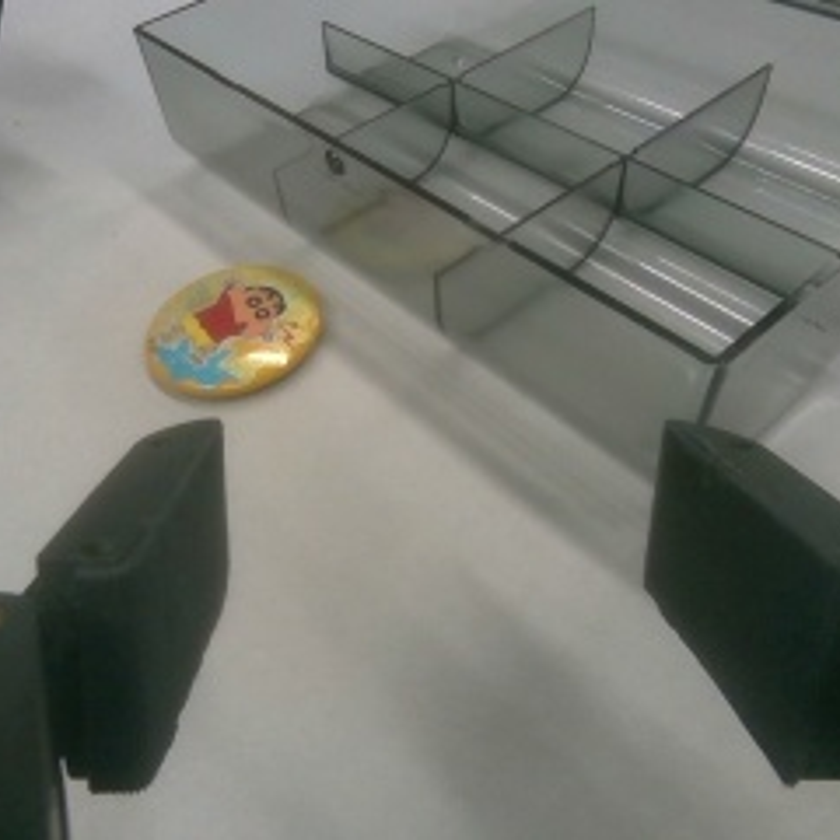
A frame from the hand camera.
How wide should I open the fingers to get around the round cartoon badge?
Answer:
I'd put it at 43 mm.
